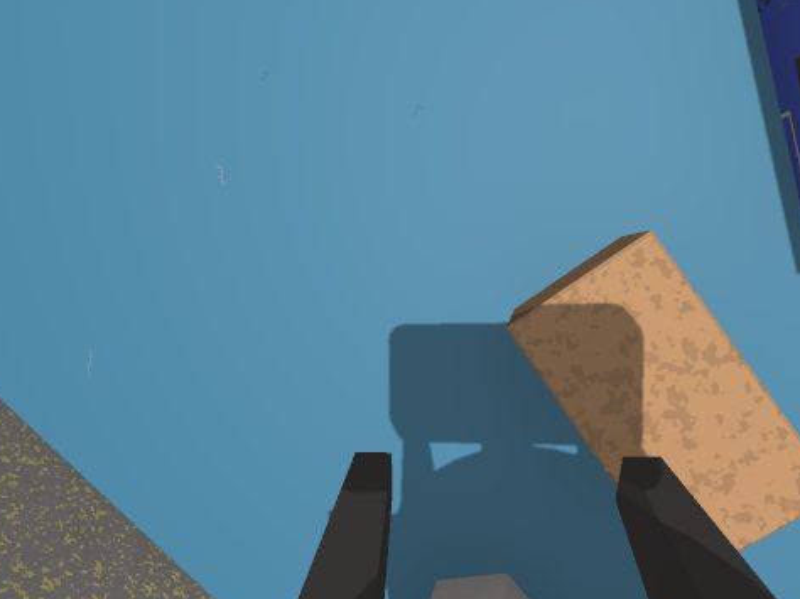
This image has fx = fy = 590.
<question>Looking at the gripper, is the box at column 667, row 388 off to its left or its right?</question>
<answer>right</answer>
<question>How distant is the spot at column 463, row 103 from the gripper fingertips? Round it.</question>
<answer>about 11 centimeters</answer>
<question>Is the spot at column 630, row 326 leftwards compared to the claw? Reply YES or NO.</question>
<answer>NO</answer>
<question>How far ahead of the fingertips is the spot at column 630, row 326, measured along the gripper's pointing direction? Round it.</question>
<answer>about 2 centimeters</answer>
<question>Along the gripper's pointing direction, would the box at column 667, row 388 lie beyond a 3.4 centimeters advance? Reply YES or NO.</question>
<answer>NO</answer>
